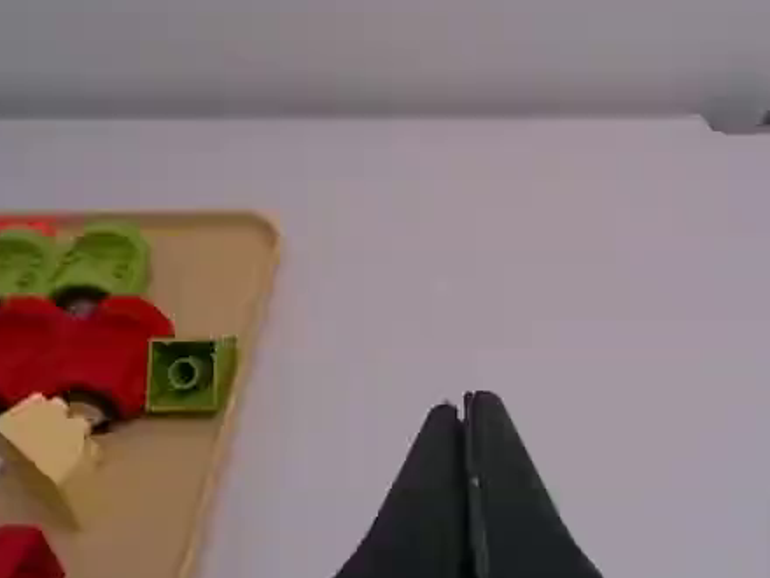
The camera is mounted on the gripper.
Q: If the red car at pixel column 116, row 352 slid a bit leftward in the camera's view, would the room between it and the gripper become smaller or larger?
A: larger
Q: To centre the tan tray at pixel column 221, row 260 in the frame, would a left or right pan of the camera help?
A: left
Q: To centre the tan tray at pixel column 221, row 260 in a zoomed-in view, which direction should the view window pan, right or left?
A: left
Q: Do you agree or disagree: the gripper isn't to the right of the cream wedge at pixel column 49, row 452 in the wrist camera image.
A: disagree
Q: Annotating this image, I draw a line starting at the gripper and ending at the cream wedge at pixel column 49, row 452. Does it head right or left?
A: left
